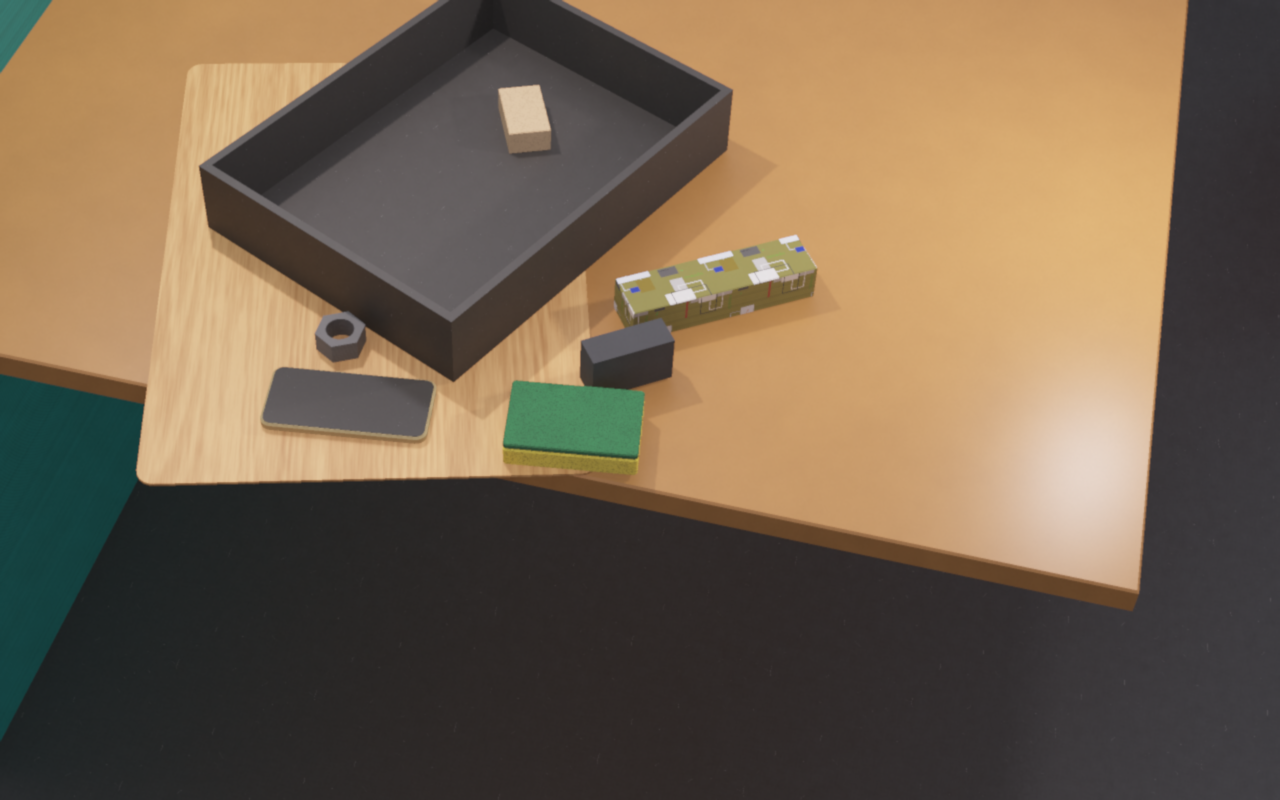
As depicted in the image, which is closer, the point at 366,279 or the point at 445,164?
the point at 366,279

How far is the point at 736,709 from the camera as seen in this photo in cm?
239.9

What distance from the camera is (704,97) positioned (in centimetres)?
192.7

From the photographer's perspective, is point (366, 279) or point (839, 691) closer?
point (366, 279)

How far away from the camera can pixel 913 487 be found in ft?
5.550

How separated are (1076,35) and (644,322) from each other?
0.645 meters

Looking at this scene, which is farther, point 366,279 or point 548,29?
point 548,29

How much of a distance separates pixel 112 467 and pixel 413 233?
81.0 cm

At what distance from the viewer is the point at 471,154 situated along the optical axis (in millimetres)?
1938

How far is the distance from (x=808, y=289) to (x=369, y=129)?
463 mm

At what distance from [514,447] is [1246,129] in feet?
6.166

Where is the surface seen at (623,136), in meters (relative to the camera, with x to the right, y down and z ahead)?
(-0.016, -0.256, 1.965)

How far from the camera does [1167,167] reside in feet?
6.490

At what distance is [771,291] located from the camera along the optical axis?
71.25 inches

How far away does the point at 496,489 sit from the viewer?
2.607 metres

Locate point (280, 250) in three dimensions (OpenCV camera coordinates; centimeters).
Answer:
(-32.0, -13.3, 180.0)

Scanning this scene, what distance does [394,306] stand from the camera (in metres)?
1.732
